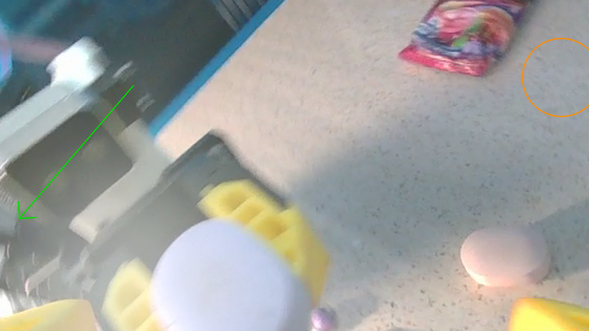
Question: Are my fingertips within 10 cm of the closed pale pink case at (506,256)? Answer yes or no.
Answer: no

